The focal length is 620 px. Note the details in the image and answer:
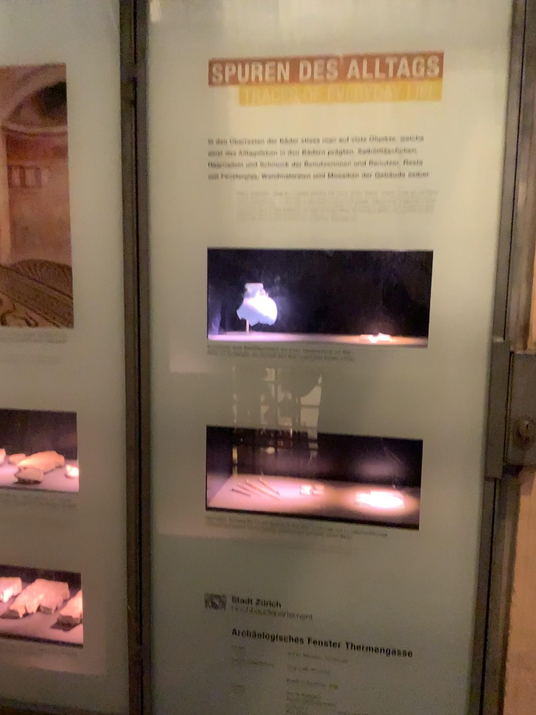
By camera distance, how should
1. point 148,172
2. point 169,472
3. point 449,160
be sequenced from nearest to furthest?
point 449,160 → point 148,172 → point 169,472

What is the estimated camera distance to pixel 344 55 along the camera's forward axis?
94 cm

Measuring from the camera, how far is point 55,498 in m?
1.15

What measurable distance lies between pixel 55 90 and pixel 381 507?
912 mm

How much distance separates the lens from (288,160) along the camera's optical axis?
98cm

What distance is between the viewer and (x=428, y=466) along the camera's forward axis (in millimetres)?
1009

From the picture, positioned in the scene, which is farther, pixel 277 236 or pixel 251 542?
pixel 251 542

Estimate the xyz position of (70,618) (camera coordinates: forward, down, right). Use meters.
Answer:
(1.21, 0.50, -0.38)

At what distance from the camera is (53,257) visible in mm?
1090

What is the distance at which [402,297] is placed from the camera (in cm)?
98

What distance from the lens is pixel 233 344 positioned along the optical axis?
1.03 meters

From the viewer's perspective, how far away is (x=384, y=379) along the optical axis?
39.4 inches

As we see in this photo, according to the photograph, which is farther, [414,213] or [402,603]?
[402,603]

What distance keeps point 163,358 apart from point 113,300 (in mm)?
136

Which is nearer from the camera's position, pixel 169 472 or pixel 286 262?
pixel 286 262

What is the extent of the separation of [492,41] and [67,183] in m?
0.71

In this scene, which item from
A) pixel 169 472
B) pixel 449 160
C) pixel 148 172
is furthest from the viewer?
pixel 169 472

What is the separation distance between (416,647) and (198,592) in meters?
0.39

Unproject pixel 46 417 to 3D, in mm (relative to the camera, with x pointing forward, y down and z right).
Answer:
(1340, 129, -476)

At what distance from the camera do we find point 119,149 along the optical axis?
3.40 ft

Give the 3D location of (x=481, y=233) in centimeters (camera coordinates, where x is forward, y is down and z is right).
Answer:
(95, -19, 33)

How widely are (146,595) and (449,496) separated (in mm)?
563

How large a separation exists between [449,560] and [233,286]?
0.62 meters
